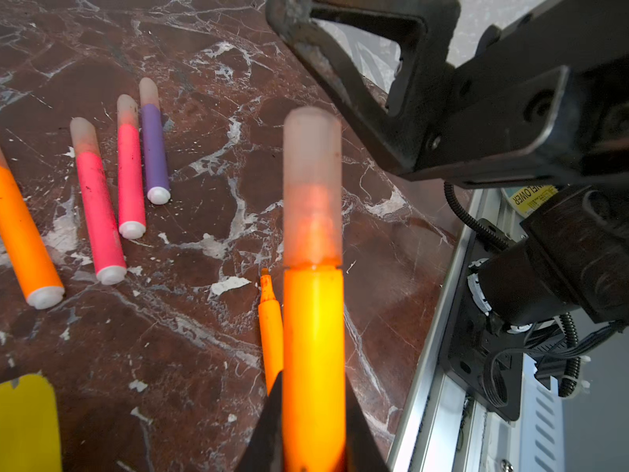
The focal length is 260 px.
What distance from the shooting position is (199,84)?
29.7cm

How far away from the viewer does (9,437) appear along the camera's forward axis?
11.3 cm

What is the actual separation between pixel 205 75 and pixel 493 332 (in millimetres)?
391

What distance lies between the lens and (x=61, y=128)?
0.702 feet

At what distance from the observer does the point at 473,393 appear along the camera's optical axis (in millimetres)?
211

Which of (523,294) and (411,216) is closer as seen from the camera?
(523,294)

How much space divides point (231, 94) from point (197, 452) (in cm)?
31.2

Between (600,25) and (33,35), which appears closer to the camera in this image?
(600,25)

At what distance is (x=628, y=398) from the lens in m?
0.27

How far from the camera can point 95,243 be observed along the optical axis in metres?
0.17

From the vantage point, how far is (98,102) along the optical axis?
23.8 cm

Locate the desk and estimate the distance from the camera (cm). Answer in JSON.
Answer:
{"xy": [182, 368], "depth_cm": 16.0}

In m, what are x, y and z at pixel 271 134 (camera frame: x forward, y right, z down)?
(0.294, -0.048, -0.105)

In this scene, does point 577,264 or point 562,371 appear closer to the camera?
point 577,264

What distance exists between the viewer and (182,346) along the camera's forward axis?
0.545 feet

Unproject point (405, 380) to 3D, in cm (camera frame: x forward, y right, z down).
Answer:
(20.3, 6.9, 10.3)

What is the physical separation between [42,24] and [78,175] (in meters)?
0.20

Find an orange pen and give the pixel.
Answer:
[314,335]

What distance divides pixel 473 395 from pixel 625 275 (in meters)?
0.13
